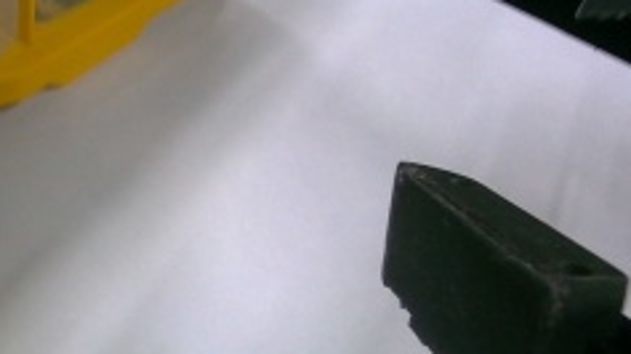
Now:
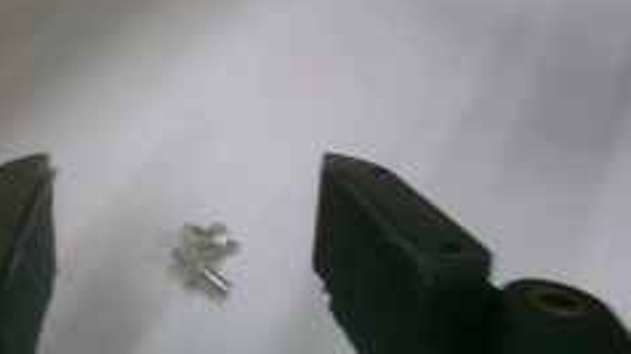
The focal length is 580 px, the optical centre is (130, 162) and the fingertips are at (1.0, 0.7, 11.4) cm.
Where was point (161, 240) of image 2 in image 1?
out of view
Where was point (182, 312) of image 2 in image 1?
out of view
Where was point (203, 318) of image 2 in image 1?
out of view
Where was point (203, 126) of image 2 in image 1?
[188, 274]
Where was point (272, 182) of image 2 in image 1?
[247, 325]
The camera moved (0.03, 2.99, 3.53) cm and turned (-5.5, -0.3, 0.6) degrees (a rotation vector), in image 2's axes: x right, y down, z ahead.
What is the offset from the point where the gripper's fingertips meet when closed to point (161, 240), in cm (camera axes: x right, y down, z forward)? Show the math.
Same point in image 1: out of view, so can't triangulate
Estimated depth ≈ 14.9 cm
Right of the camera = (x - centre x) × depth / focal length = (161 - 130) × 14.9 / 580 = 0.8 cm
Down from the camera = (y - centre y) × depth / focal length = (240 - 162) × 14.9 / 580 = 2.0 cm
Offset = (right, down, depth) - fingertips = (0.8, 2.0, 14.9) - (1.0, 0.7, 11.4) = (-0.2, 1.3, 3.5) cm
Between the fingers? no
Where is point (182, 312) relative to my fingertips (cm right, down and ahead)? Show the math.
Same point in image 1: out of view, so can't triangulate
Estimated depth ≈ 13.9 cm
Right of the camera = (x - centre x) × depth / focal length = (182 - 130) × 13.9 / 580 = 1.2 cm
Down from the camera = (y - centre y) × depth / focal length = (312 - 162) × 13.9 / 580 = 3.6 cm
Offset = (right, down, depth) - fingertips = (1.2, 3.6, 13.9) - (1.0, 0.7, 11.4) = (0.2, 2.9, 2.5) cm
Between the fingers? no
